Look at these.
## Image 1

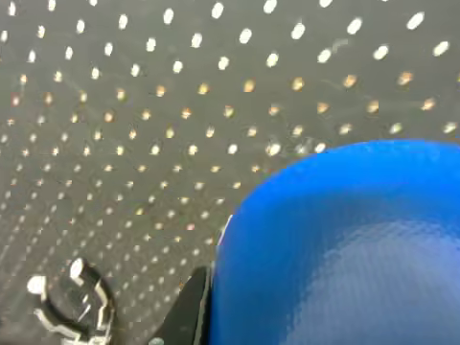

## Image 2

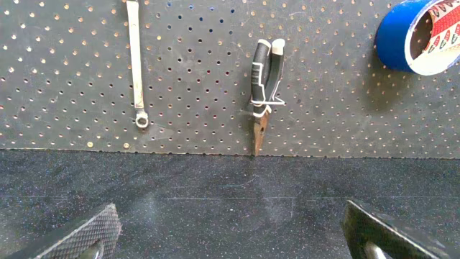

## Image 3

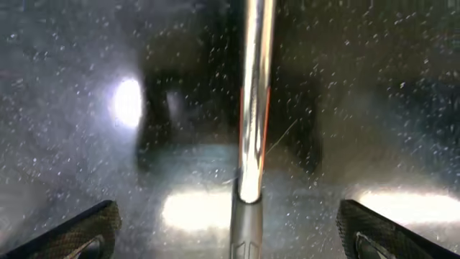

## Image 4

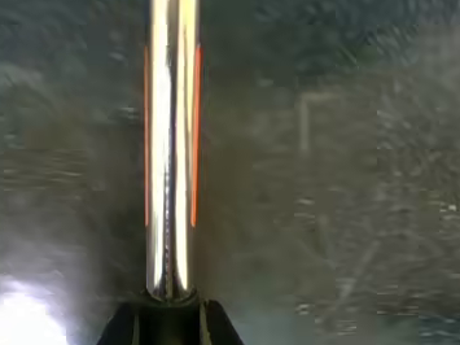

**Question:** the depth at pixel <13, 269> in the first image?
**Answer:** I'd estimate 0.306 meters.

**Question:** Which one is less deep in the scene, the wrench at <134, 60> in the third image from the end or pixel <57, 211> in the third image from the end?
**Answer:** That would be pixel <57, 211> in the third image from the end.

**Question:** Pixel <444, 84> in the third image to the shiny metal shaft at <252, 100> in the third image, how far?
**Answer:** It comes to 0.075 meters.

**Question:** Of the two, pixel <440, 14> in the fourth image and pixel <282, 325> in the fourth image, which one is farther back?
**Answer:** Pixel <440, 14> in the fourth image.

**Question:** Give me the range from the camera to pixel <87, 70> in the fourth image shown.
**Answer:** 0.178 meters, roughly.

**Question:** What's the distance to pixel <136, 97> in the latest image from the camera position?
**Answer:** I'd estimate 0.181 meters.

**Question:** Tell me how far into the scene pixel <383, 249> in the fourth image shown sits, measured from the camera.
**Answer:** I'd estimate 0.197 meters.

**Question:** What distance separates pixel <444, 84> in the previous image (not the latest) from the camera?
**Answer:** That's 0.090 meters.

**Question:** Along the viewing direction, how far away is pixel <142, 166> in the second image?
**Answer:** Its depth is about 0.332 meters.

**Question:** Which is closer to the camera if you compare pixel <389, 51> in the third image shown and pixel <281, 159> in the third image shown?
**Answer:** Pixel <389, 51> in the third image shown is closest.

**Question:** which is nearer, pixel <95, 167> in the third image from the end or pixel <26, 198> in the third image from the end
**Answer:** Pixel <26, 198> in the third image from the end sits closer.

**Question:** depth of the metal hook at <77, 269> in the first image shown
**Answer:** That's 0.269 meters.

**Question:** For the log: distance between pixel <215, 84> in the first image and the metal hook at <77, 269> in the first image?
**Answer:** Best guess: 0.207 meters.

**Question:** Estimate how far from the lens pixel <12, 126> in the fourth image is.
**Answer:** Its depth is about 0.167 meters.

